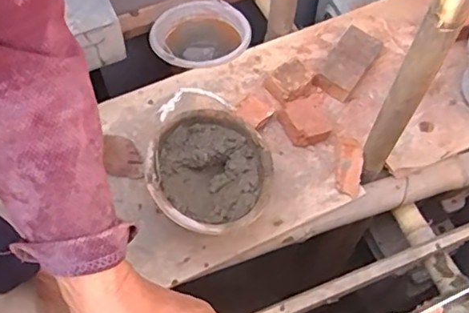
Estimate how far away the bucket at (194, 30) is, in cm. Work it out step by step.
Edges: (149, 41), (251, 29)
Actual size ≈ 28.0 cm
Size in the image = √((251 - 149)² + (41 - 29)²) = 103 px
Focal length ≈ 560 px
Distance = focal length · actual size / size in the image = 560 · 28.0 / 103 = 152.2 cm
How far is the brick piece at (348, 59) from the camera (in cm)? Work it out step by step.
Edges: (368, 34), (326, 93)
Actual size ≈ 18.1 cm
Size in the image = √((368 - 326)² + (93 - 34)²) = 72 px
Distance = focal length · actual size / size in the image = 560 · 18.1 / 72 = 140.8 cm
